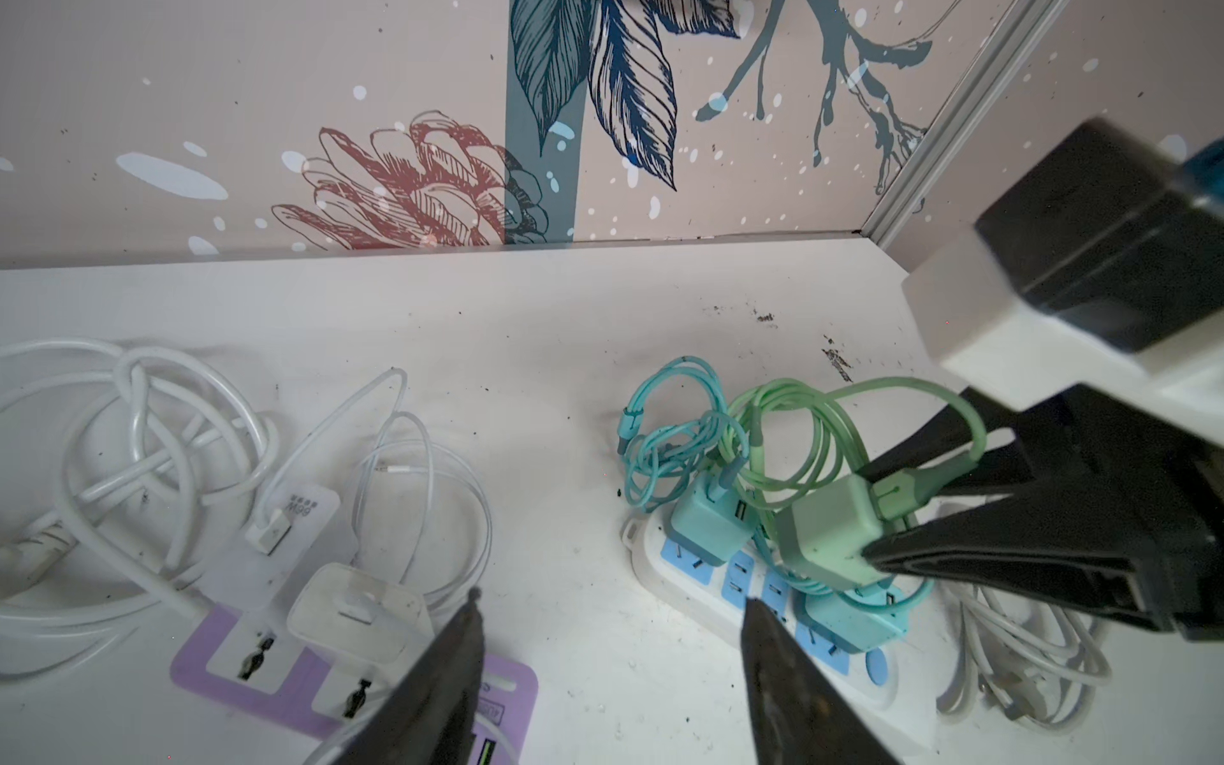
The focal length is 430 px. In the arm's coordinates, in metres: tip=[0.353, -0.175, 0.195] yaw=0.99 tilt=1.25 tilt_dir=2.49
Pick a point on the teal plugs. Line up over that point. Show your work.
Teal plugs: at (857, 624)
Spot straight below the gripper: (530, 735)
Offset right in the picture ≈ 0.168 m
Offset up in the picture ≈ 0.042 m
Picture right, in the arm's axes = (cos(yaw), sin(yaw)) = (cos(0.99), sin(0.99)) = (0.549, 0.836)
Picture up, in the arm's axes = (-sin(yaw), cos(yaw)) = (-0.836, 0.549)
Move = offset right * picture right + offset up * picture up = 0.168 * (0.549, 0.836) + 0.042 * (-0.836, 0.549) = (0.057, 0.164) m
Target = tip + move = (0.353, -0.175) + (0.057, 0.164) = (0.410, -0.011) m
Length of the move = sqrt(0.057^2 + 0.164^2) = 0.174 m
Lined up before moving (within 0.02 m)? 0.174 >= 0.02, so no
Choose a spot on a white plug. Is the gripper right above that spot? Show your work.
White plug: at (358, 610)
Spot straight below the gripper: (530, 735)
Offset right in the picture ≈ -0.077 m
Offset up in the picture ≈ 0.024 m
Picture right, in the arm's axes = (cos(yaw), sin(yaw)) = (cos(0.99), sin(0.99)) = (0.549, 0.836)
Picture up, in the arm's axes = (-sin(yaw), cos(yaw)) = (-0.836, 0.549)
Move = offset right * picture right + offset up * picture up = -0.077 * (0.549, 0.836) + 0.024 * (-0.836, 0.549) = (-0.062, -0.051) m
Target = tip + move = (0.353, -0.175) + (-0.062, -0.051) = (0.291, -0.226) m
Length of the move = sqrt((-0.062)^2 + (-0.051)^2) = 0.080 m
Lined up (within 0.02 m)? 0.080 >= 0.02, so no
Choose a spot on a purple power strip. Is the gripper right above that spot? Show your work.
Purple power strip: at (218, 656)
Spot straight below the gripper: (530, 735)
Offset right in the picture ≈ -0.143 m
Offset up in the picture ≈ 0.020 m
Picture right, in the arm's axes = (cos(yaw), sin(yaw)) = (cos(0.99), sin(0.99)) = (0.549, 0.836)
Picture up, in the arm's axes = (-sin(yaw), cos(yaw)) = (-0.836, 0.549)
Move = offset right * picture right + offset up * picture up = -0.143 * (0.549, 0.836) + 0.020 * (-0.836, 0.549) = (-0.095, -0.109) m
Target = tip + move = (0.353, -0.175) + (-0.095, -0.109) = (0.258, -0.284) m
Length of the move = sqrt((-0.095)^2 + (-0.109)^2) = 0.145 m
Lined up (within 0.02 m)? 0.145 >= 0.02, so no
